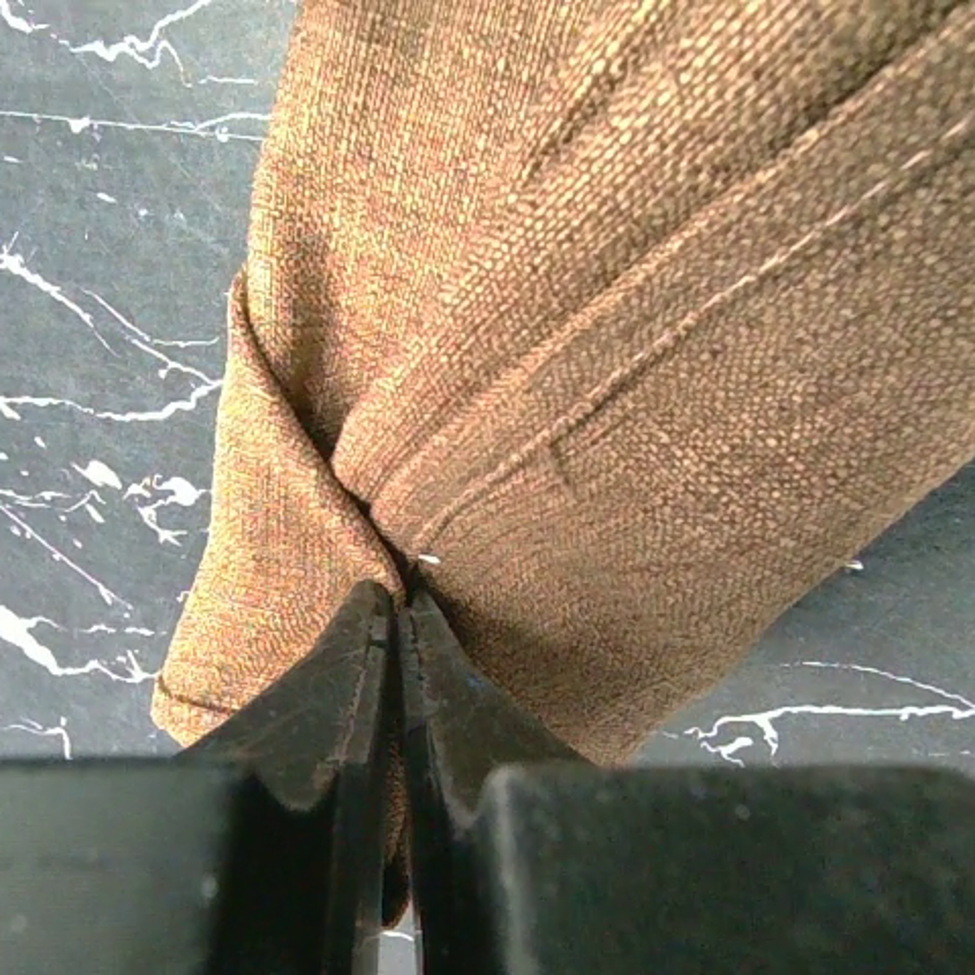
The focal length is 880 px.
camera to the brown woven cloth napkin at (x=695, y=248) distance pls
around 8.5 cm
